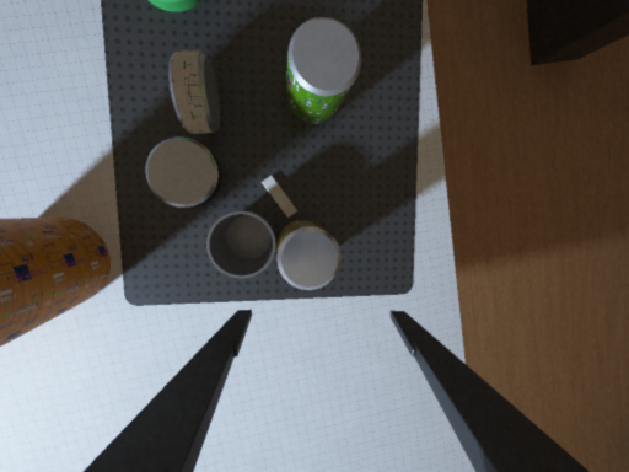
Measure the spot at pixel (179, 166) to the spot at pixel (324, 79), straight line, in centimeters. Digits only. 20
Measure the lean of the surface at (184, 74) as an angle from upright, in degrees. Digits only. 84
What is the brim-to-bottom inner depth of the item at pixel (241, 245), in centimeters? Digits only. 8
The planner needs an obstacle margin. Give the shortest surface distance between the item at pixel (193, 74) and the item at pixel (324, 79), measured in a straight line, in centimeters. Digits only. 9
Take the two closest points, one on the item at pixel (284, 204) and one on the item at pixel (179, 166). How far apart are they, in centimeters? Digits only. 5
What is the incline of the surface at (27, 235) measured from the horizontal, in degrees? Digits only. 89
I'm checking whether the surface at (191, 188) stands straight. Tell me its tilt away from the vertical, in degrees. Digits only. 90
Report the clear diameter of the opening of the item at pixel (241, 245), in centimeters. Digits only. 7
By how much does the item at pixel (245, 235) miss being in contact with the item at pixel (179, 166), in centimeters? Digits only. 3
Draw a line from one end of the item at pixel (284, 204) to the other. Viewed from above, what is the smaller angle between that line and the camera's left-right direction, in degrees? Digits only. 54
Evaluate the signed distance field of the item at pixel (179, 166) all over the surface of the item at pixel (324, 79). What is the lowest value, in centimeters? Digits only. 12
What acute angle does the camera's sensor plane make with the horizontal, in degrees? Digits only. 9
